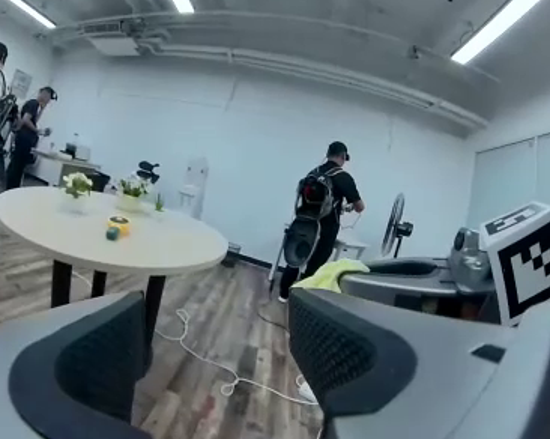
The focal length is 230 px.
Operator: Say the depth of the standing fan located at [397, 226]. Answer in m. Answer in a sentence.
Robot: That's 2.79 metres.
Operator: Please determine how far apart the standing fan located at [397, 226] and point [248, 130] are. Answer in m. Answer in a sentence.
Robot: I'd say 2.41 metres.
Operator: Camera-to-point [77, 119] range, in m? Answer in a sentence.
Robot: Point [77, 119] sits about 3.09 metres away.
